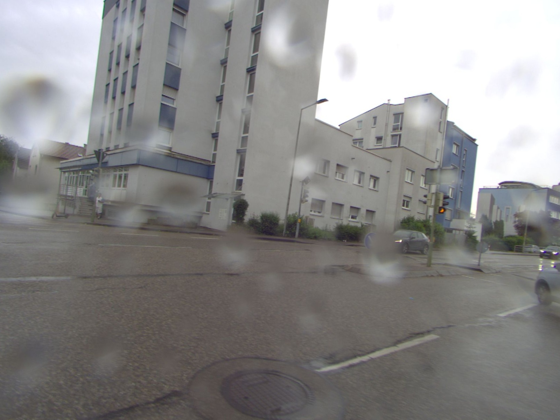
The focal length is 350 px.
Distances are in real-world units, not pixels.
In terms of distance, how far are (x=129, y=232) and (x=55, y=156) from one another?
45.3 m

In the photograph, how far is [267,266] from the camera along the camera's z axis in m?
10.1

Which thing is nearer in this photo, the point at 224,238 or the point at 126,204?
the point at 224,238

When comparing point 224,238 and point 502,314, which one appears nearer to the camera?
point 502,314

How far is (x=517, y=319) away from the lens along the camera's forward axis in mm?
7033

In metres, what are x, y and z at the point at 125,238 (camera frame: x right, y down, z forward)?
(-5.61, 1.01, 12.64)

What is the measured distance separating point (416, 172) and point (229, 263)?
32276mm

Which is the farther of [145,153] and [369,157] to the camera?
[369,157]

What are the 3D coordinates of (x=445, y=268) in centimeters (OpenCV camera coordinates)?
(780, 265, 1610)

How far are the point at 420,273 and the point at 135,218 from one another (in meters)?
18.8

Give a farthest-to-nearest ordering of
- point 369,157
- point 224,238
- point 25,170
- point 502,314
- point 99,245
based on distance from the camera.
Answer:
1. point 25,170
2. point 369,157
3. point 224,238
4. point 99,245
5. point 502,314

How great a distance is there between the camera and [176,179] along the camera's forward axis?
25.3m

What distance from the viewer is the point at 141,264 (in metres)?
8.06

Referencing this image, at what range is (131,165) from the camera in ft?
78.6

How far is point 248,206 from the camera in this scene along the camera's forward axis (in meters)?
21.9

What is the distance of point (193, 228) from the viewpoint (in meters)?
21.6

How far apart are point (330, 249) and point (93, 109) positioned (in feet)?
91.4

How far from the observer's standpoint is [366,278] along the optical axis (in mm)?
11032

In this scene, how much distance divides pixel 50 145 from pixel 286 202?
4653 centimetres

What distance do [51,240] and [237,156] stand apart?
50.6ft

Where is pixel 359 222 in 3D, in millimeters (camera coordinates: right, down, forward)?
(7527, 1172, 32581)

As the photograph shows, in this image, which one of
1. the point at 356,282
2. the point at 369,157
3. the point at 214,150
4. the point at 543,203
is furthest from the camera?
the point at 543,203

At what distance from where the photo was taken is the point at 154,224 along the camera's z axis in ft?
69.8
